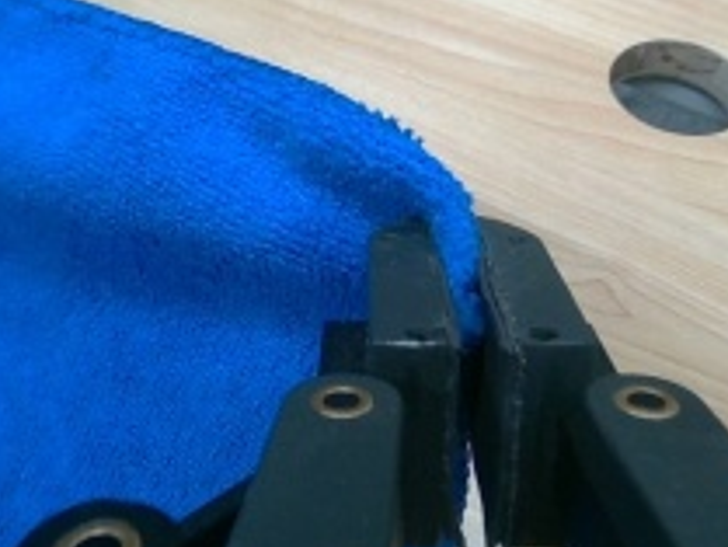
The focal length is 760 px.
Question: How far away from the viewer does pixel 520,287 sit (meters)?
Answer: Maybe 0.089m.

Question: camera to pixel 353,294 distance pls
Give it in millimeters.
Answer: 120mm from the camera.

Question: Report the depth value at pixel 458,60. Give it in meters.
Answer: I'd estimate 0.277m.

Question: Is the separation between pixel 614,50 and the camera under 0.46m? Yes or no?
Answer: yes

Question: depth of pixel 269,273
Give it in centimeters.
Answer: Estimated at 12.2cm.

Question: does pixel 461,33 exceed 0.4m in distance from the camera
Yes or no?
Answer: no

